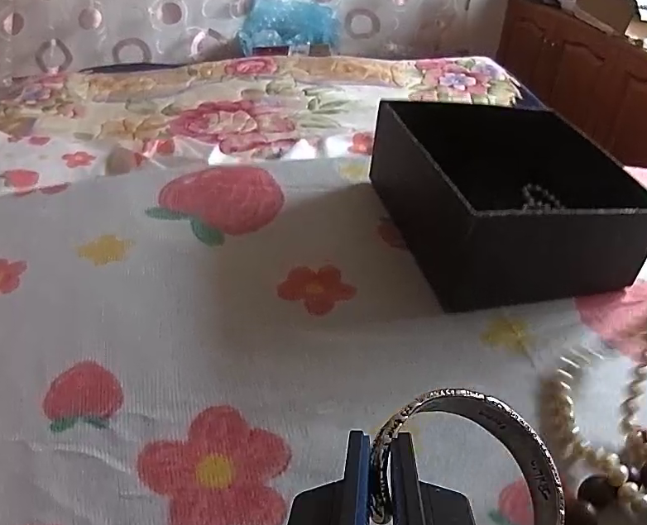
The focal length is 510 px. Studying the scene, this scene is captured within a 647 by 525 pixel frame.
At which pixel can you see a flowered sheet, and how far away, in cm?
(91, 337), 21.2 cm

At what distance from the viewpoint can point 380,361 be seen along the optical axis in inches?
8.28

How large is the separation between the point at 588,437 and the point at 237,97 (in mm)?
1146

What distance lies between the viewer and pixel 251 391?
7.67 inches

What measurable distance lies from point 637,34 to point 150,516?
1.92m

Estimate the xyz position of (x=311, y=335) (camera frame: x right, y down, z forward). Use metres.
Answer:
(-0.005, 0.032, 0.220)

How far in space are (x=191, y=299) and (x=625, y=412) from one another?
207mm

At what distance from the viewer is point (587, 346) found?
0.22 metres

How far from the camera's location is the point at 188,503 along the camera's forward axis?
0.16m

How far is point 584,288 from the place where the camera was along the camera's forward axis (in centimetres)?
24.7

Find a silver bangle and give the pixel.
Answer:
(511, 438)

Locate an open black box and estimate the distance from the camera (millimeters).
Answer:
[505,197], 326 millimeters

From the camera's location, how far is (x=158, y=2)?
174.0 centimetres

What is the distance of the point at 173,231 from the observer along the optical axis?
0.904 ft

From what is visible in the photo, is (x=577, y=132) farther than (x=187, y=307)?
Yes

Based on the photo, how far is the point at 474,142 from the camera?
0.31 metres

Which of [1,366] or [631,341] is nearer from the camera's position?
[1,366]

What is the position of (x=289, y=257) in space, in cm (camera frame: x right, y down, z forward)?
(-1.8, -0.3, 26.2)

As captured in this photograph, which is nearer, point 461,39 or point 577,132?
point 577,132

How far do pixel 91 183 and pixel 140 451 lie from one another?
208 millimetres
